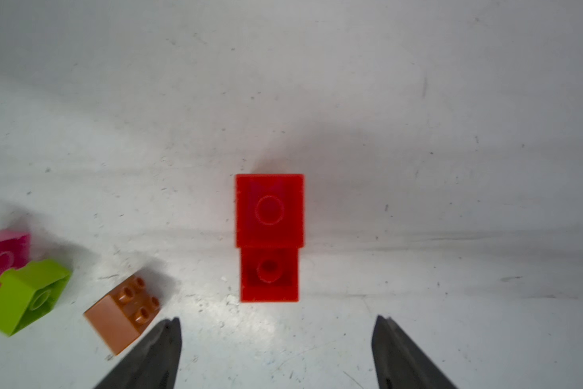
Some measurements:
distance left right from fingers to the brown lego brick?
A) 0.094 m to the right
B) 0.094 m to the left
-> B
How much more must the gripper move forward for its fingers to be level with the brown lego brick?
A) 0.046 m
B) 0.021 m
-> A
